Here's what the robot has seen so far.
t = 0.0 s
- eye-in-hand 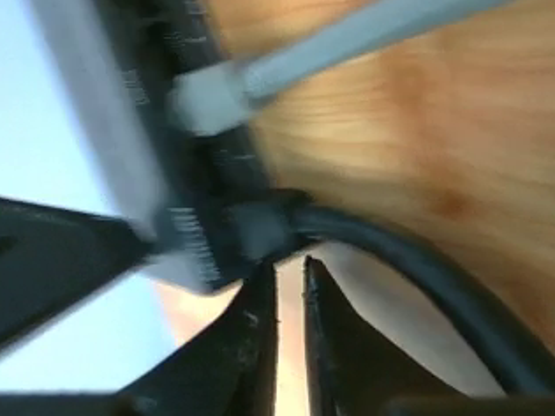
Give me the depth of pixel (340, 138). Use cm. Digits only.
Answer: 12.5
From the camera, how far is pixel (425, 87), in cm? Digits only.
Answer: 9.5
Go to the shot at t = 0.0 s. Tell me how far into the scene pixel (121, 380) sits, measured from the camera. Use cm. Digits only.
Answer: 49.4
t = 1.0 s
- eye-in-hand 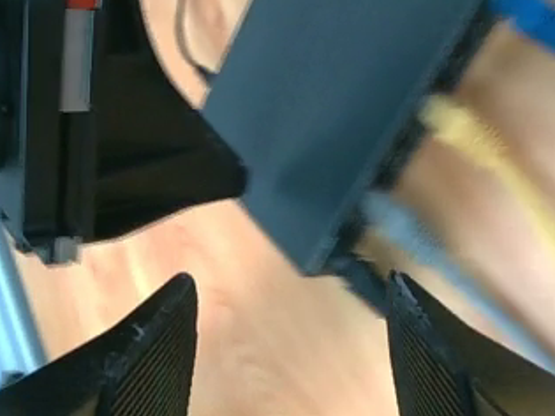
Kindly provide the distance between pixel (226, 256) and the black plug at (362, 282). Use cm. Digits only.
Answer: 9.9
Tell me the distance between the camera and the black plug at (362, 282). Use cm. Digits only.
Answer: 26.8
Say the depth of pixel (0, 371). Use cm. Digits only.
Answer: 51.2
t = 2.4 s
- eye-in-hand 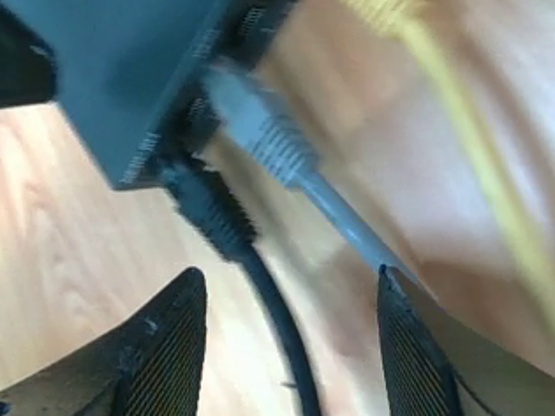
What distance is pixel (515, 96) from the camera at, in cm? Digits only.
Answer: 13.6
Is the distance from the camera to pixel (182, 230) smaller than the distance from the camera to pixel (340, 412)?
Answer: No.
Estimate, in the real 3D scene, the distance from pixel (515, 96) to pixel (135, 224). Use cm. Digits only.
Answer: 12.8
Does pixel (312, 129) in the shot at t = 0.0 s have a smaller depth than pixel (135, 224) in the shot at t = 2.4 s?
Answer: Yes.
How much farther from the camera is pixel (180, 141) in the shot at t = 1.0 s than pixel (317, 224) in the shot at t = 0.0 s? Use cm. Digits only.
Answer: 11.4
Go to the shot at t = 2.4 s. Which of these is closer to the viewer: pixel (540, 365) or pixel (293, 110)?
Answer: pixel (540, 365)
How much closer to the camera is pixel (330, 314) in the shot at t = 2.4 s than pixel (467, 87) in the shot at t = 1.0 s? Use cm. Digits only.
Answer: 8.2
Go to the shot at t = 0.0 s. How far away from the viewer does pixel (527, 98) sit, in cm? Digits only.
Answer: 7.9
